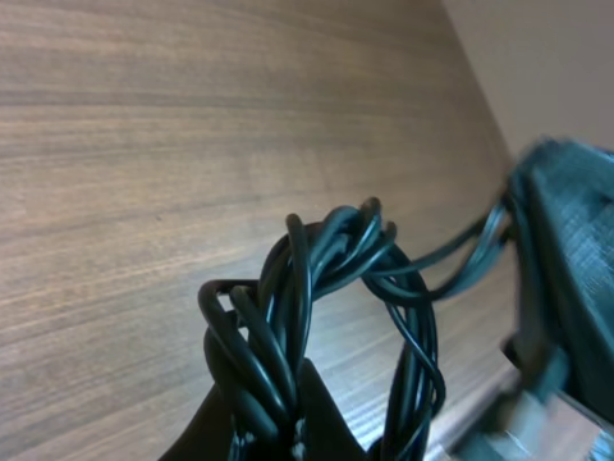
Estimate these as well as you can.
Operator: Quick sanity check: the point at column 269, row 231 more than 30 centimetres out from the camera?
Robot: yes
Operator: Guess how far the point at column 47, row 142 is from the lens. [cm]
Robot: 29.5
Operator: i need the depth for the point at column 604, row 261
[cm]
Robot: 11.8
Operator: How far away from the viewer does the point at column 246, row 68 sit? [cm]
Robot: 44.4
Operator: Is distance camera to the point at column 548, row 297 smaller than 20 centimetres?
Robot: yes
